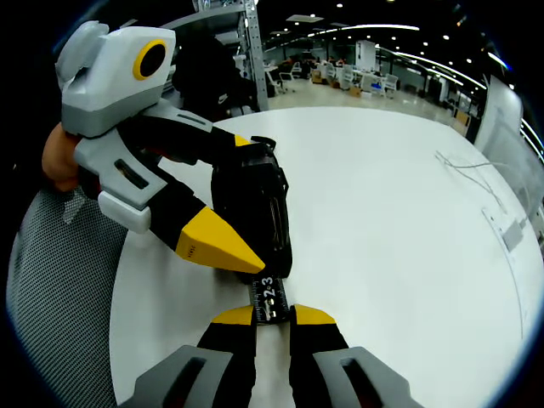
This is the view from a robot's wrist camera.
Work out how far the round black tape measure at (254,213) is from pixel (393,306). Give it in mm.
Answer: Close to 135 mm.
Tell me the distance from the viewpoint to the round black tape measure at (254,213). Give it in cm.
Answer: Approximately 9.5 cm.
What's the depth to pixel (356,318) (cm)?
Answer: Roughly 11.2 cm from the viewpoint.
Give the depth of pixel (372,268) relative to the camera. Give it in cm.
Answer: The camera is 13.7 cm from pixel (372,268).
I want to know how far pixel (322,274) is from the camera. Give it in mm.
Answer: Approximately 139 mm.
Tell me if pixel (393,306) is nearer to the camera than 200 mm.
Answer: yes
